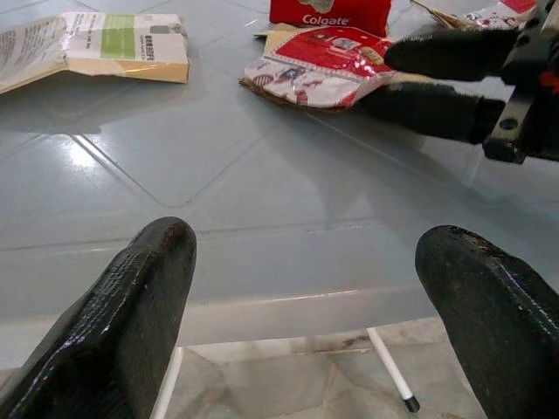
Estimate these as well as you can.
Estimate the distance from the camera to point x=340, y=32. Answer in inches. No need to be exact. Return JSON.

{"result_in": 11}

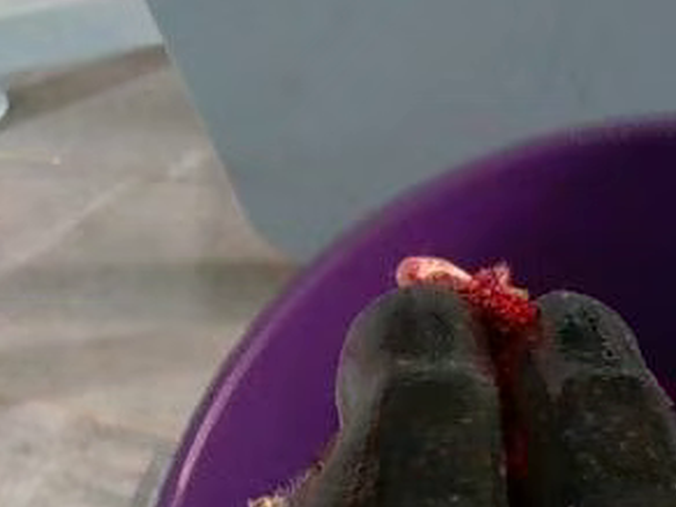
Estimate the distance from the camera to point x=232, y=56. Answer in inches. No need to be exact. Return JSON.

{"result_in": 16}

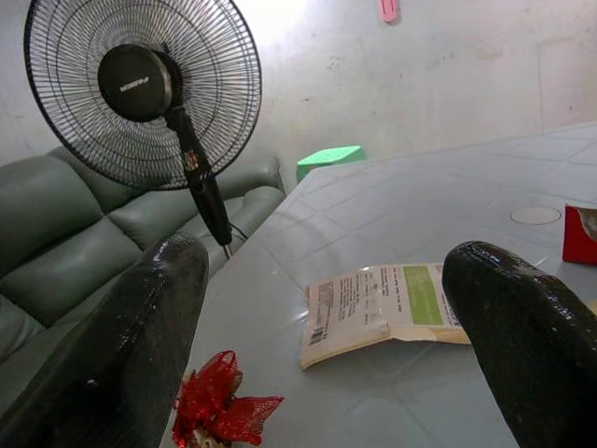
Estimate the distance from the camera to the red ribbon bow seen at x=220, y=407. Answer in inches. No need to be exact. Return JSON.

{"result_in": 9}

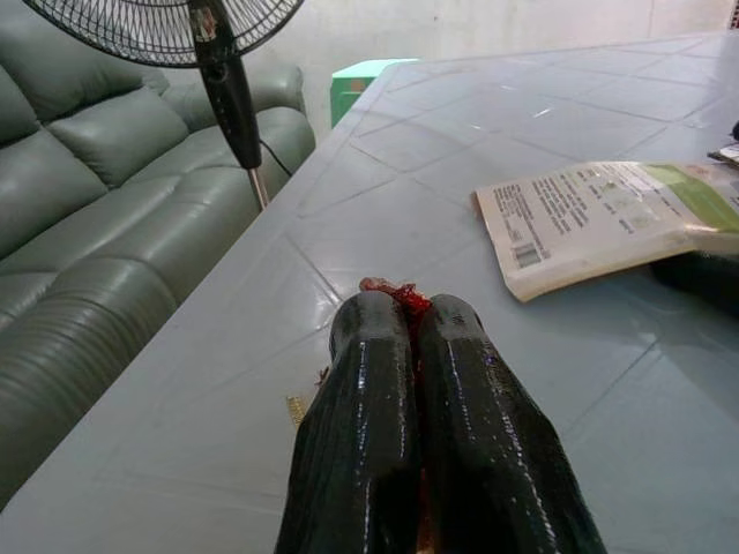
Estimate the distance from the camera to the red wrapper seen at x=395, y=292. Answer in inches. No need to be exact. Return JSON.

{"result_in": 4}

